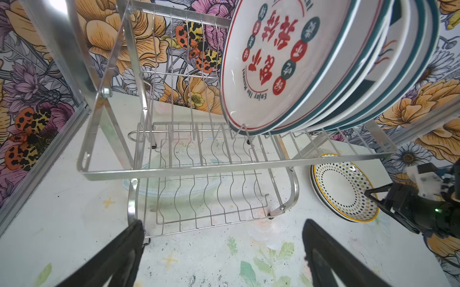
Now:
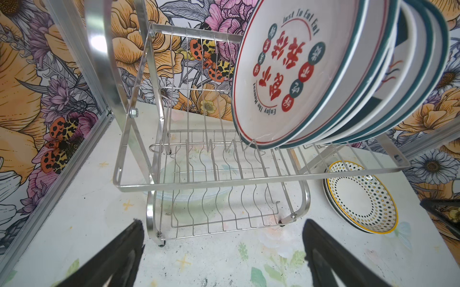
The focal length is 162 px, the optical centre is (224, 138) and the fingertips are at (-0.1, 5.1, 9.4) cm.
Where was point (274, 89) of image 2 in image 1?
[265, 72]
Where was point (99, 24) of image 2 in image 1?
out of view
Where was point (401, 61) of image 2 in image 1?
[394, 40]
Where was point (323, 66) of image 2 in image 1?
[317, 43]
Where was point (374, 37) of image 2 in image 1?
[373, 8]
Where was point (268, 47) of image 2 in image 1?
[258, 30]
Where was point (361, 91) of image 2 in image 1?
[356, 69]
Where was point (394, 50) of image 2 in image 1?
[389, 29]
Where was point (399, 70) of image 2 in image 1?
[392, 50]
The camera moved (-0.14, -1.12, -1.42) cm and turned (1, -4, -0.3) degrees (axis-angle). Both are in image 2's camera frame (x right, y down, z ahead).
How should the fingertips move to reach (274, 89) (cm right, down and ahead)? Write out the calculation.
Match in image 1: (265, 72)
Lens distortion: small, but non-square pixels can throw off triangulation
Depth ≈ 20.0 cm
Right of the camera ≈ 6.3 cm
Down from the camera ≈ -5.7 cm
From the fingertips = (right, down, depth) - fingertips = (6.3, -5.7, 20.0) - (-0.1, 5.1, 9.4) = (6.4, -10.8, 10.6) cm
Would closing now pinch that exact spot? no
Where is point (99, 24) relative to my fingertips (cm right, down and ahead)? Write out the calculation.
Match in image 1: out of view, so can't triangulate
Depth ≈ 11.4 cm
Right of the camera ≈ -8.8 cm
Down from the camera ≈ -7.6 cm
From the fingertips = (right, down, depth) - fingertips = (-8.8, -7.6, 11.4) - (-0.1, 5.1, 9.4) = (-8.7, -12.7, 2.0) cm
Would closing now pinch that exact spot? no
